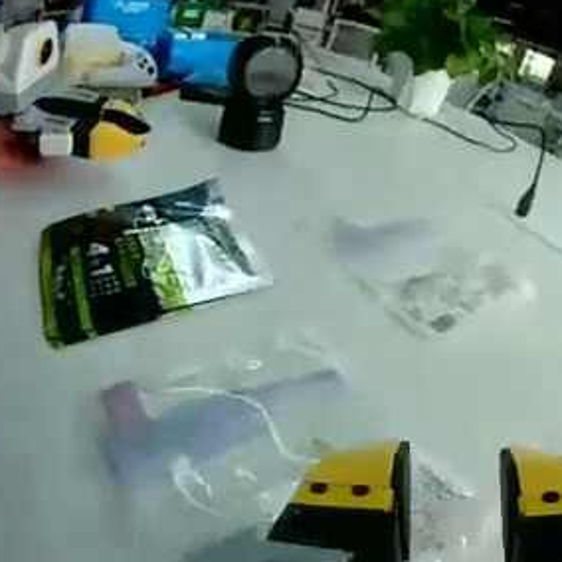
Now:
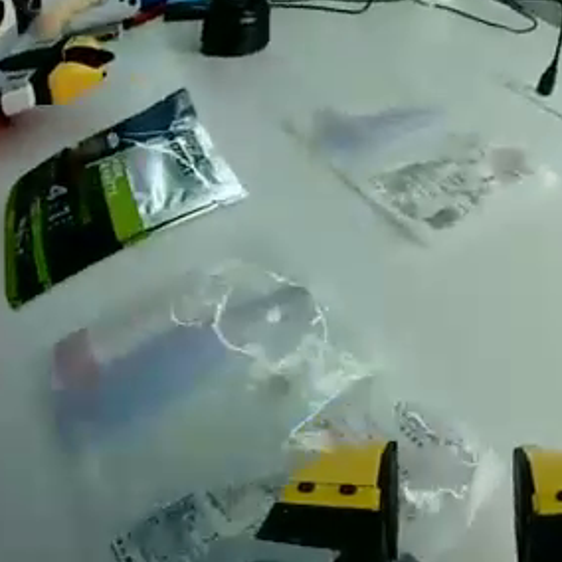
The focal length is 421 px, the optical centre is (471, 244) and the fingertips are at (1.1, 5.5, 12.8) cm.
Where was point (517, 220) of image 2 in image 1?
[504, 326]
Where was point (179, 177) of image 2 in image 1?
[215, 262]
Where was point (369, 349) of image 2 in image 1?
[387, 429]
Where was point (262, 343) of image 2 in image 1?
[296, 418]
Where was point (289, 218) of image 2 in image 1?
[315, 311]
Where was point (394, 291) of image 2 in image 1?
[406, 382]
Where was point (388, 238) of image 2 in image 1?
[399, 336]
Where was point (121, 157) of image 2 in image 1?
[159, 232]
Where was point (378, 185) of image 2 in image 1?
[389, 291]
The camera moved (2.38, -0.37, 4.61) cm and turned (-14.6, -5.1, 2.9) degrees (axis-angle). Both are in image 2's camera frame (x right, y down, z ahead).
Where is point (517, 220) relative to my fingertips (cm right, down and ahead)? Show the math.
Match in image 1: (504, 326)
Lens distortion: small
Without the rotation = (504, 326) rotated by (14.6, 5.1, -2.9) degrees = (543, 215)
Disparity in x = 543 − 517 = 26 px
Pixels from centre = 543 − 471 = 72 px
Depth = (focal length × move right − pixels from centre × move ahead) ÷ disparity = (421 × 2.38 − 72 × 4.61) ÷ 26 = (1001.98 − 331.92) ÷ 26 = 670.06 ÷ 26 = 25.8 cm
Right of the camera = (x − centre x) × depth ÷ focal length = (517 − 471) × 25.8 ÷ 421 = 2.8 cm
Down from the camera = (y − centre y) × depth ÷ focal length = (220 − 244) × 25.8 ÷ 421 = -1.5 cm
From the fingertips = (right, down, depth) − fingertips = (2.8, -1.5, 25.8) − (1.1, 5.5, 12.8) = (1.7, -7.0, 13.0) cm
Between the fingers? no
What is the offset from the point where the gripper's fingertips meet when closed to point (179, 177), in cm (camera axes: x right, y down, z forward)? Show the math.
Match in image 1: (215, 262)
Lens distortion: too large to triangulate
Depth ≈ 19.8 cm
Right of the camera ≈ -17.0 cm
Down from the camera ≈ -3.9 cm
From the fingertips = (right, down, depth) − fingertips = (-17.0, -3.9, 19.8) − (1.1, 5.5, 12.8) = (-18.1, -9.4, 7.0) cm
Between the fingers? no
